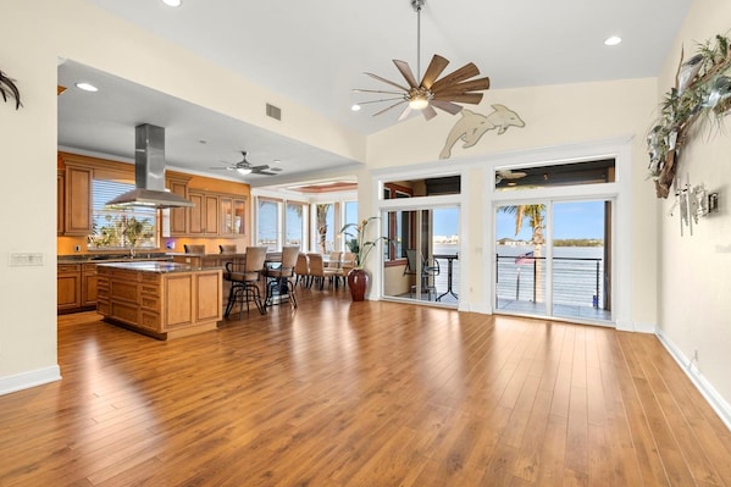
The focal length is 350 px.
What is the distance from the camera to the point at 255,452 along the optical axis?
204cm

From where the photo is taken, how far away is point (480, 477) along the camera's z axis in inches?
71.6

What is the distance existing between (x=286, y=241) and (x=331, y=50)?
287 inches

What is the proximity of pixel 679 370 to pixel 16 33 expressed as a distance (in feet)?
22.0

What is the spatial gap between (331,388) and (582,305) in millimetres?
5120

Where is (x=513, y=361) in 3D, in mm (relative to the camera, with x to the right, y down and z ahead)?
(1554, 1249, 3625)

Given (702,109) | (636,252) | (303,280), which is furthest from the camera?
(303,280)

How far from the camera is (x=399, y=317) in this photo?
18.8 feet

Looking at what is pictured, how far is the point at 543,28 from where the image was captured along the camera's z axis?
3.88m

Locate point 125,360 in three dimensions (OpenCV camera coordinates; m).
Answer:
(-2.53, 1.23, 3.65)

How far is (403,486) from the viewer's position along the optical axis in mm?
1753

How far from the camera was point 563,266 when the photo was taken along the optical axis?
5697 mm

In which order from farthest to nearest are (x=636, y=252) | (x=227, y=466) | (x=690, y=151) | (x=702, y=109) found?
(x=636, y=252) → (x=690, y=151) → (x=702, y=109) → (x=227, y=466)

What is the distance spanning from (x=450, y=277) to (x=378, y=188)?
241 centimetres

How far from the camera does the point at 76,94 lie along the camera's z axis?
4.06 metres

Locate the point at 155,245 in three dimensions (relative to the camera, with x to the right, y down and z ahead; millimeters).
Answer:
(-4571, 57, 7598)

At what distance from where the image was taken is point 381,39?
4164 mm

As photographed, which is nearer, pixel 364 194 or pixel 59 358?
pixel 59 358

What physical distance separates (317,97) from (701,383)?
5.75 metres

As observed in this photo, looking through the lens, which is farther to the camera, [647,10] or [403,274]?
[403,274]

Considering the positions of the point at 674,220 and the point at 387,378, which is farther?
the point at 674,220

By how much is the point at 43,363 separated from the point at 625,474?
443cm

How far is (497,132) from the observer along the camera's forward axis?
5.91 m
